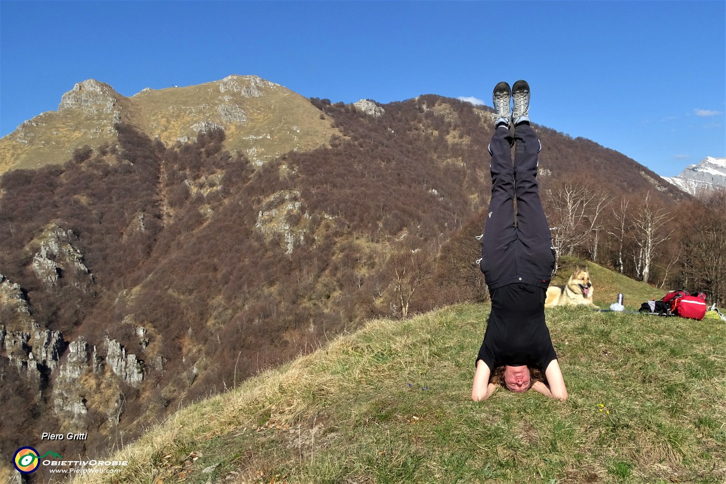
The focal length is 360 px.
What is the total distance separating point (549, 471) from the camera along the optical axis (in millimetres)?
3098

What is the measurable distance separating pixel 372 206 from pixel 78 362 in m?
54.7

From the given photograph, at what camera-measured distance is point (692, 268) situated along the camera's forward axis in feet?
92.6

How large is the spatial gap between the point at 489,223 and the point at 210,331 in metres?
60.9

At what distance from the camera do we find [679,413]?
3.84 metres

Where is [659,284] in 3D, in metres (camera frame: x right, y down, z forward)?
(27.02, 3.82, 33.06)

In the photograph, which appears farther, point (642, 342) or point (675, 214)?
point (675, 214)

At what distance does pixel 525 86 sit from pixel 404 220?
6741 centimetres

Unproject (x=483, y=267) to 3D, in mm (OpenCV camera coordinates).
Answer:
(1256, 270, 3783)

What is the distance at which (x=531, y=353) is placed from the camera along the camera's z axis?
3.72 meters

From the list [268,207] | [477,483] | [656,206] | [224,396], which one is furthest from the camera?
[268,207]

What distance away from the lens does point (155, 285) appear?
63.6 metres

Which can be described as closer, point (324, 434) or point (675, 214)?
point (324, 434)

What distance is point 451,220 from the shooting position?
76438 mm

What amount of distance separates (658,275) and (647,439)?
131 feet

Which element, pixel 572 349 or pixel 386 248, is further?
pixel 386 248

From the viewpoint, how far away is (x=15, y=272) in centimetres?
5931

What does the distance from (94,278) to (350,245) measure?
47.4 metres

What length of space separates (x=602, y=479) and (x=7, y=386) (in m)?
73.1

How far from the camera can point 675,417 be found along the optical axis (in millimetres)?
3773

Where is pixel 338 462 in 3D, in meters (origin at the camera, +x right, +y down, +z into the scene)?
(-0.23, 2.10, 3.45)

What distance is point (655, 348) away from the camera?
18.5ft

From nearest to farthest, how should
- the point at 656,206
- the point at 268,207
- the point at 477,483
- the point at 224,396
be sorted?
the point at 477,483
the point at 224,396
the point at 656,206
the point at 268,207
